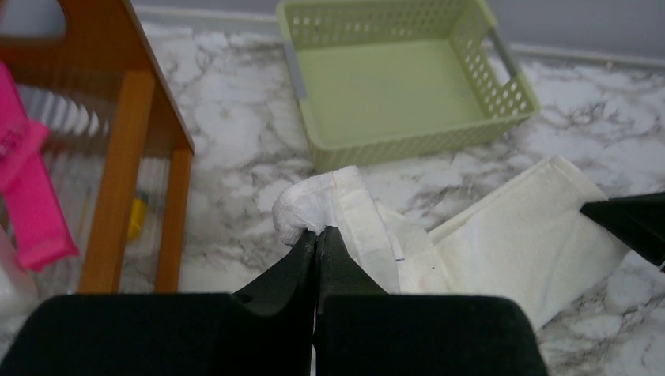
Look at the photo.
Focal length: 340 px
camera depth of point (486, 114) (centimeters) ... 49.4
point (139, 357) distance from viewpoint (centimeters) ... 3.0
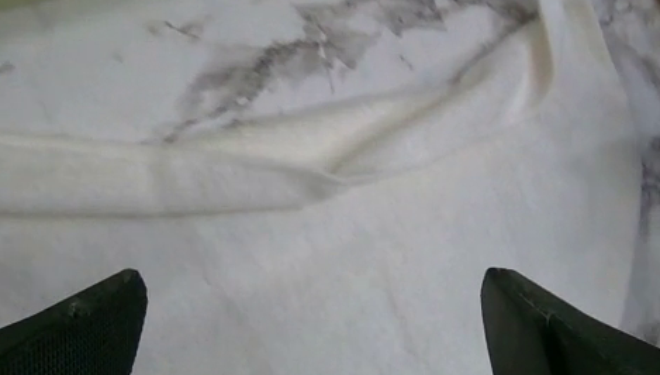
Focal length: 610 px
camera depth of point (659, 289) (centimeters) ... 51.1
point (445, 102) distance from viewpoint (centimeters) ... 38.7
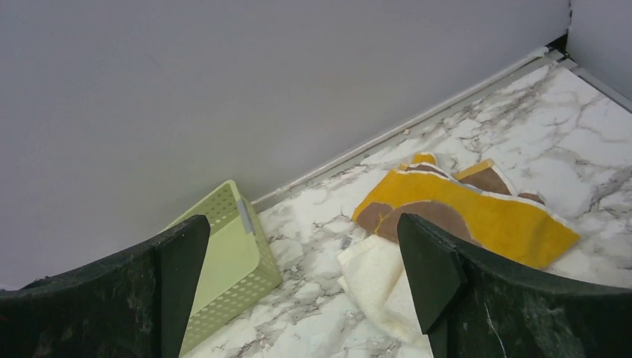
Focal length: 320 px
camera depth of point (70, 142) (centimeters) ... 48.0
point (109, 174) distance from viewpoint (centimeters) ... 53.8
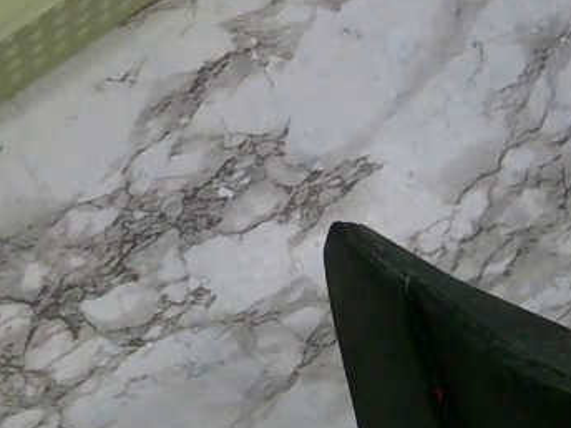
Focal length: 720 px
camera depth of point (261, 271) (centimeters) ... 39.2
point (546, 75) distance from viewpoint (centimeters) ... 46.6
